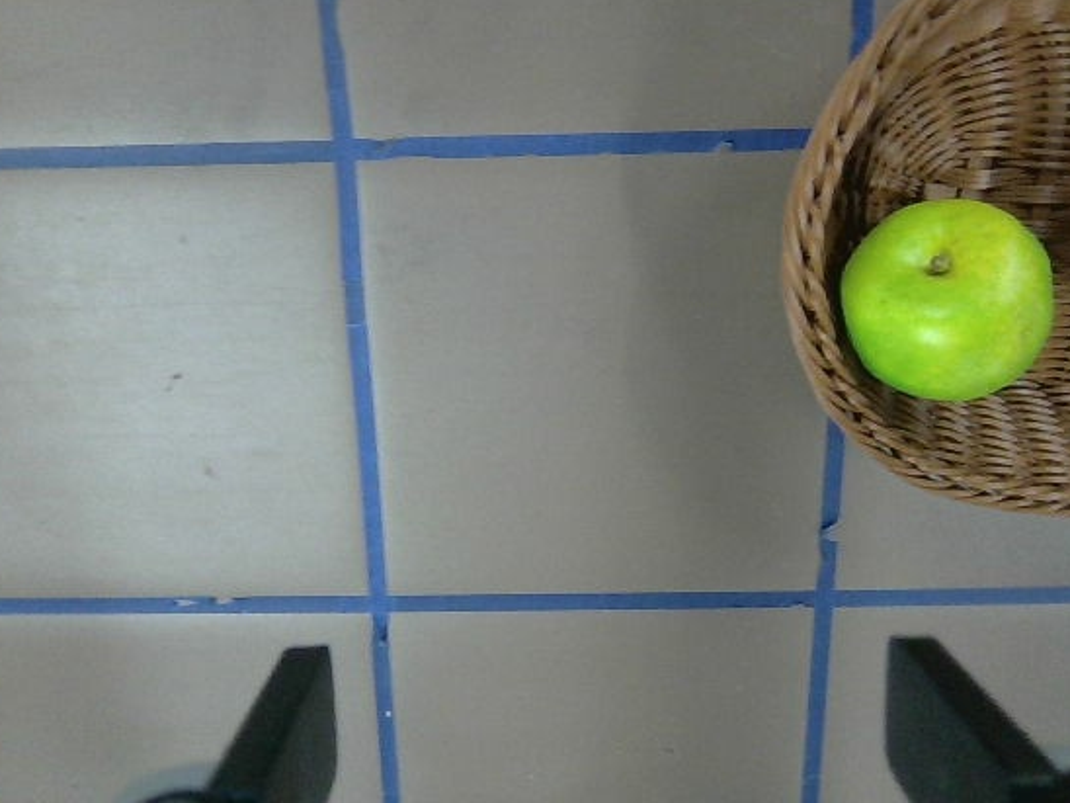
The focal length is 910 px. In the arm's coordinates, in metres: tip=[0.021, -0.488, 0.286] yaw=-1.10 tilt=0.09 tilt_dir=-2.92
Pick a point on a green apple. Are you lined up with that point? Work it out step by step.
Green apple: at (947, 286)
Going straight down, the gripper lands at: (575, 334)
Gap right in the image ≈ 0.146 m
Gap up in the image ≈ 0.033 m
Image right, in the arm's axes = (cos(yaw), sin(yaw)) = (cos(-1.10), sin(-1.10)) = (0.454, -0.891)
Image up, in the arm's axes = (-sin(yaw), cos(yaw)) = (0.891, 0.454)
Move = gap right × image right + gap up × image up = 0.146 × (0.454, -0.891) + 0.033 × (0.891, 0.454) = (0.096, -0.115) m
Goal = tip + move = (0.021, -0.488) + (0.096, -0.115) = (0.117, -0.603) m
Length of the move = √(0.096² + (-0.115)²) = 0.150 m
Lined up (within 0.02 m)? 0.150 ≥ 0.02, so no
